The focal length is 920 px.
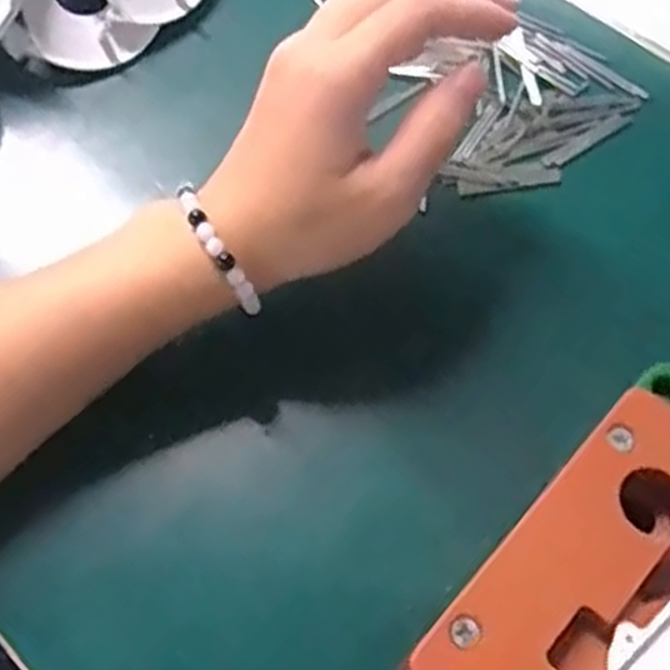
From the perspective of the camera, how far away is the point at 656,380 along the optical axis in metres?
0.33

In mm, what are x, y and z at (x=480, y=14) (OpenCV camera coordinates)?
(46, -100, 286)

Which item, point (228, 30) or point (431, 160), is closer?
point (431, 160)

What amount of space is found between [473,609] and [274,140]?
14.4 centimetres

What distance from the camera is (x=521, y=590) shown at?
0.24m

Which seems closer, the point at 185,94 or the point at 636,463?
the point at 636,463

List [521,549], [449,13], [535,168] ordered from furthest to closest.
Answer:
1. [535,168]
2. [449,13]
3. [521,549]

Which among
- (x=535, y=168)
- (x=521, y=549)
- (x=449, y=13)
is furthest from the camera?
(x=535, y=168)

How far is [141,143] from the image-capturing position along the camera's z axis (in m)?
0.38

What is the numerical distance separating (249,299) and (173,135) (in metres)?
0.12

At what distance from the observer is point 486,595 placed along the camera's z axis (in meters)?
0.23

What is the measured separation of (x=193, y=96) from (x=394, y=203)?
0.15 metres

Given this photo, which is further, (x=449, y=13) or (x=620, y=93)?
(x=620, y=93)

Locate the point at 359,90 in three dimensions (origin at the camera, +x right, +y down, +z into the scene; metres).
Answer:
(0.007, -0.073, 0.274)

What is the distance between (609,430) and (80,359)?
0.503ft

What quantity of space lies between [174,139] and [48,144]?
0.05 meters

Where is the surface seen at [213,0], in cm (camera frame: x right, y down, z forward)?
(-5.5, -15.1, 40.5)

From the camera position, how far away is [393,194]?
0.28 m

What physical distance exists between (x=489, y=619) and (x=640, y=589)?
0.04m

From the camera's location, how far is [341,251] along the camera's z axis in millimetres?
287

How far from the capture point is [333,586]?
32.9 centimetres

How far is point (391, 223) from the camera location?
0.29 metres

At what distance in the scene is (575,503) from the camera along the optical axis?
0.805 feet
